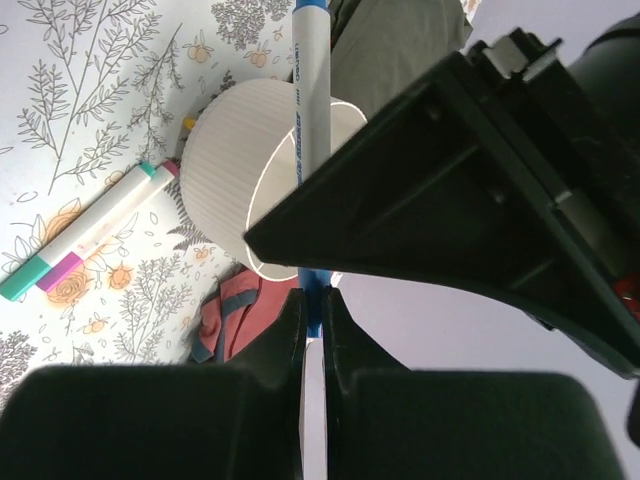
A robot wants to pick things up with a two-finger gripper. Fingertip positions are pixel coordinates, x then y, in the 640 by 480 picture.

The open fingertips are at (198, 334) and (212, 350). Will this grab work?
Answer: Yes

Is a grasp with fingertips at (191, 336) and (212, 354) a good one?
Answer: Yes

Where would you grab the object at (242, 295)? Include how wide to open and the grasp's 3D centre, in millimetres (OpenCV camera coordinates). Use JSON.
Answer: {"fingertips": [[199, 320], [229, 332]], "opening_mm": 54, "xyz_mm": [-109, 86, 408]}

